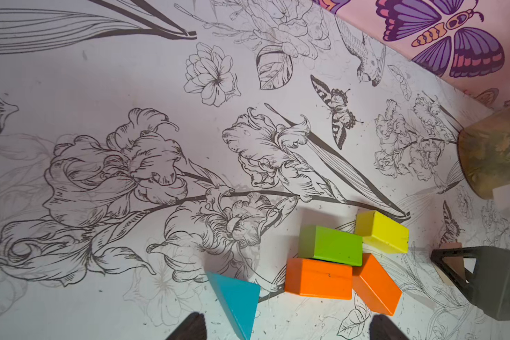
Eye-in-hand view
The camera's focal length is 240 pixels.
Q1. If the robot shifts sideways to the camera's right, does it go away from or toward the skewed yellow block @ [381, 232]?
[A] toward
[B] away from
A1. A

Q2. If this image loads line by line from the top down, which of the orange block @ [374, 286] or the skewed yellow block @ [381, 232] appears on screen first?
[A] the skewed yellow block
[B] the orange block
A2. A

